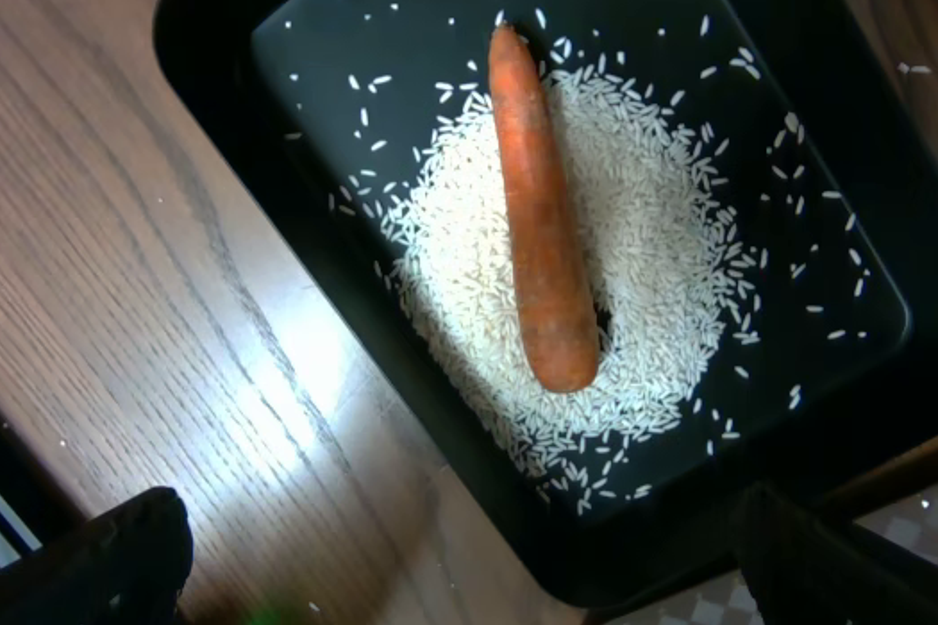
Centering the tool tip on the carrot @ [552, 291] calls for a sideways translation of 35mm to the right.
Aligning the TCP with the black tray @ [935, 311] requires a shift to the right.
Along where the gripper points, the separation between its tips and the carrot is 118mm.
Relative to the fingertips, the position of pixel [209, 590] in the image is lower.
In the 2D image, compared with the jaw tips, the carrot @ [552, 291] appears higher.
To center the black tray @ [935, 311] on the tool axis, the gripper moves 178mm to the right and 22mm down.
